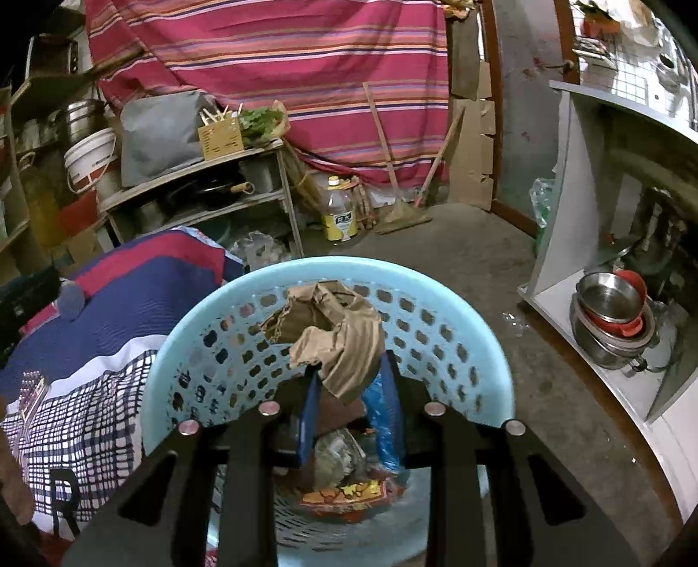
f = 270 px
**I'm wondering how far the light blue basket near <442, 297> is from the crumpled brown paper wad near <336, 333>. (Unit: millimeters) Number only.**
119

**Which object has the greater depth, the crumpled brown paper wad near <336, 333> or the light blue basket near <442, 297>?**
light blue basket

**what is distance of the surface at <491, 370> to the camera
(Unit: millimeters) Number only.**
153

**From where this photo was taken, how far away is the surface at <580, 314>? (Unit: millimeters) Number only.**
503

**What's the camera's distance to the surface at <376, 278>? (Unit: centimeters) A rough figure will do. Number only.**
25

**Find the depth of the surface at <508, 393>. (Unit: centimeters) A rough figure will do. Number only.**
13

